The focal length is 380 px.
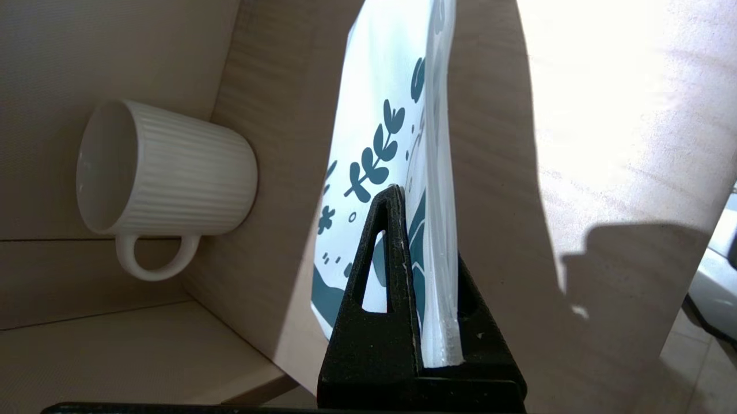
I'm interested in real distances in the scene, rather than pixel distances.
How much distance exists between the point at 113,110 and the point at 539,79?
26.7cm

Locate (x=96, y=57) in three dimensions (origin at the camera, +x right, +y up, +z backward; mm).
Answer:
(-188, 106, -263)

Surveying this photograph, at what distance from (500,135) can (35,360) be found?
0.981 ft

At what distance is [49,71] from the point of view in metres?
0.25

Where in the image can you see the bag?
(392, 126)

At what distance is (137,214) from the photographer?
0.25 meters

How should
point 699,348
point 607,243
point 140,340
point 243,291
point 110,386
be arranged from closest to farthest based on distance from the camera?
point 607,243 < point 110,386 < point 140,340 < point 243,291 < point 699,348

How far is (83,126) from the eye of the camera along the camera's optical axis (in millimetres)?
271

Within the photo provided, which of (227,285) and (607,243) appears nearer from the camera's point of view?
(607,243)

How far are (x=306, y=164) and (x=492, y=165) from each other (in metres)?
0.14

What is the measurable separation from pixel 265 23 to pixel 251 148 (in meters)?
0.10

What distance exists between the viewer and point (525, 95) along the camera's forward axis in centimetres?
19.3

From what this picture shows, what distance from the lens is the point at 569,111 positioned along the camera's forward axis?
18.2cm

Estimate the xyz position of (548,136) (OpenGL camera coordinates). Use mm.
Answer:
(90, 36, -186)

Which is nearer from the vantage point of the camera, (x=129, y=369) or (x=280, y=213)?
(x=129, y=369)

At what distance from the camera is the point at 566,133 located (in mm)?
182

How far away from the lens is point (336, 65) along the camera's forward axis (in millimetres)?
264

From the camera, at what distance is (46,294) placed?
10.77 inches
